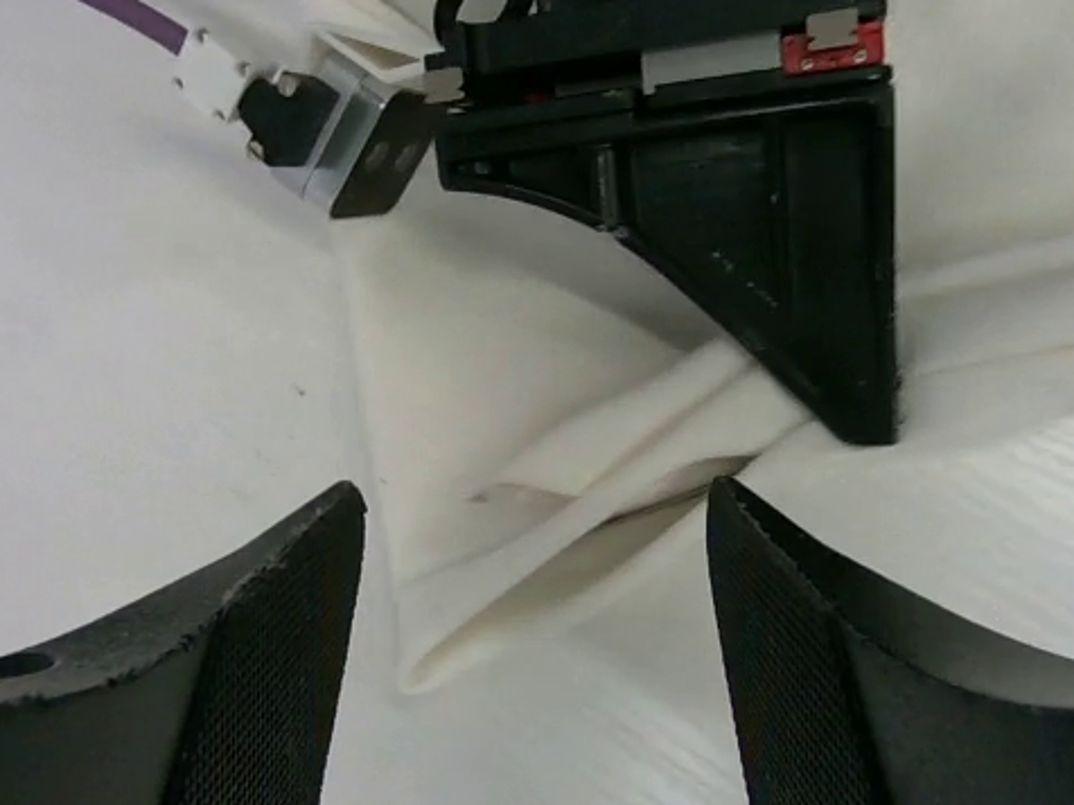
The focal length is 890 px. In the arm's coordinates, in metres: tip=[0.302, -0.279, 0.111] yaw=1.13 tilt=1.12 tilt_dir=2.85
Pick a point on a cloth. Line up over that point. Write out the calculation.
Cloth: pixel (556, 407)
Where the gripper would land: (640, 531)
Gap right in the image ≈ -0.022 m
Gap up in the image ≈ 0.035 m
Image right, in the arm's axes = (cos(yaw), sin(yaw)) = (cos(1.13), sin(1.13)) = (0.427, 0.904)
Image up, in the arm's axes = (-sin(yaw), cos(yaw)) = (-0.904, 0.427)
Move = gap right × image right + gap up × image up = -0.022 × (0.427, 0.904) + 0.035 × (-0.904, 0.427) = (-0.041, -0.005) m
Target = tip + move = (0.302, -0.279) + (-0.041, -0.005) = (0.261, -0.284) m
Distance to move = √((-0.041)² + (-0.005)²) = 0.041 m
Lined up before moving (within 0.02 m)? 0.041 ≥ 0.02, so no
